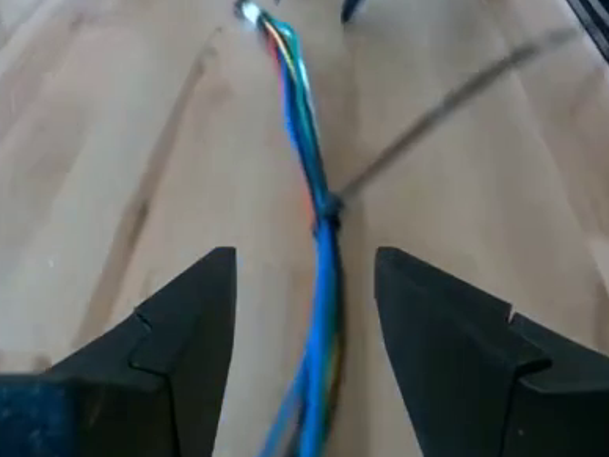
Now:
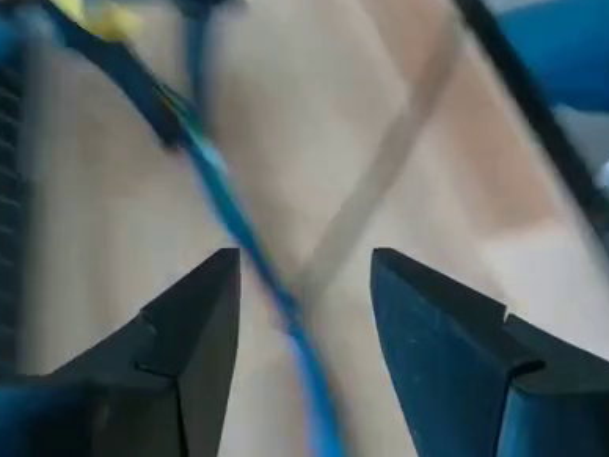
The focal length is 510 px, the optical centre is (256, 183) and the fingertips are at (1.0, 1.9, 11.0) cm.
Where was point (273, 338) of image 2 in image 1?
[305, 240]
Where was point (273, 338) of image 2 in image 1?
[305, 240]
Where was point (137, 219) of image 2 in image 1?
[213, 123]
